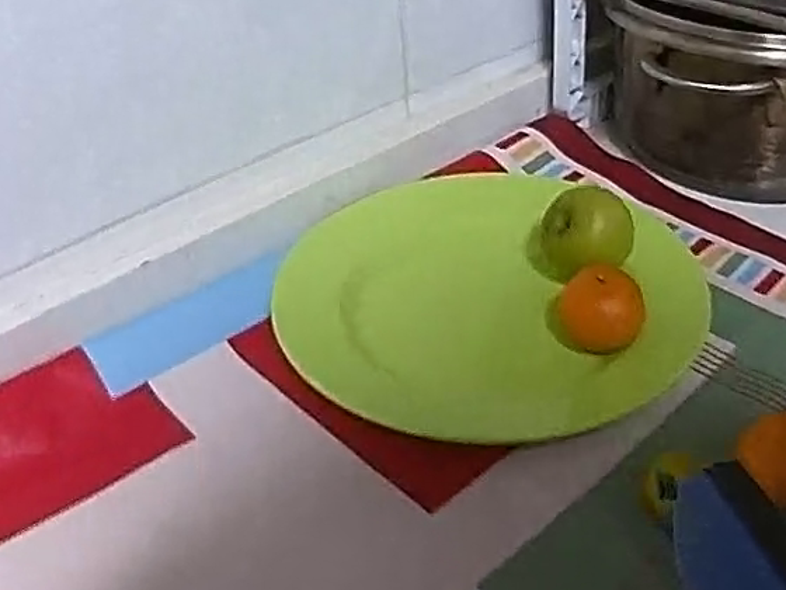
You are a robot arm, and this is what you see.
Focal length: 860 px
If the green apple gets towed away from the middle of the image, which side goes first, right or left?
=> right
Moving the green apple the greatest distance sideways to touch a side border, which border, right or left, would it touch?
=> left
